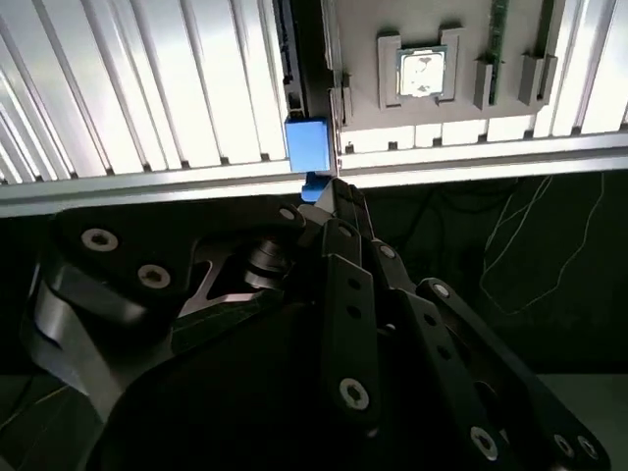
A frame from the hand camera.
- camera-nearest of the disk near (306, 146) and the spot at pixel (579, 241): disk near (306, 146)
- the spot at pixel (357, 275)/the spot at pixel (452, 171) farther from lens: spot at pixel (452, 171)
- 3D dist the disk near (306, 146) to the spot at pixel (234, 36) (meters): 0.175
- camera range to the spot at pixel (546, 241) (meters): 1.385
